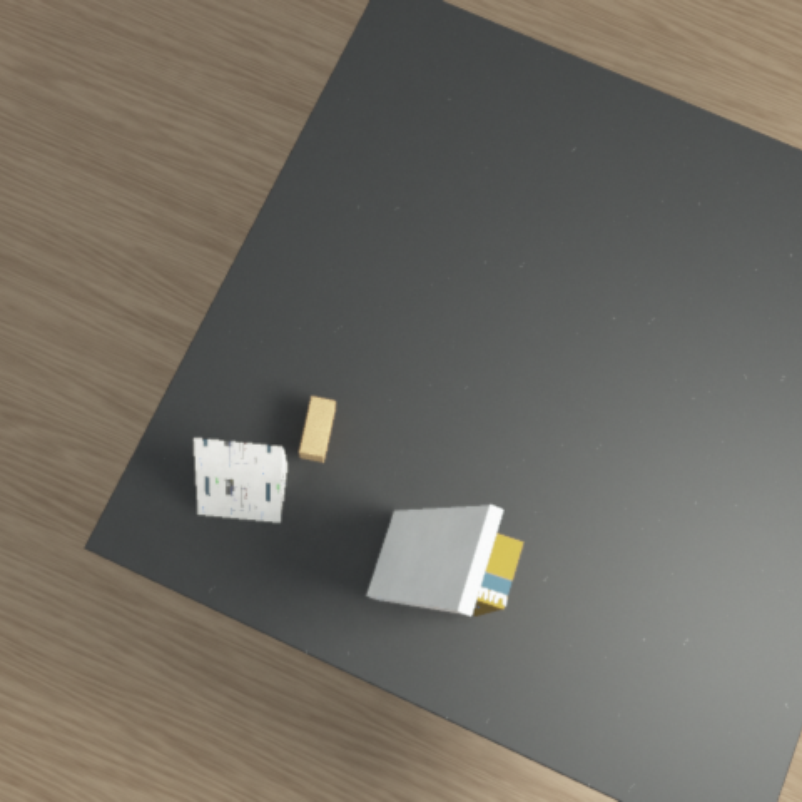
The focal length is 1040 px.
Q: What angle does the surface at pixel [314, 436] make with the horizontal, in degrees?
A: ~0°
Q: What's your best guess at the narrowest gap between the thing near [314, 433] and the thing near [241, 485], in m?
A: ~0.016 m
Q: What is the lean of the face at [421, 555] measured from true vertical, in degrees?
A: ~19°
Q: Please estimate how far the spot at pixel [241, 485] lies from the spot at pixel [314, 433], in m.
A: ~0.093 m
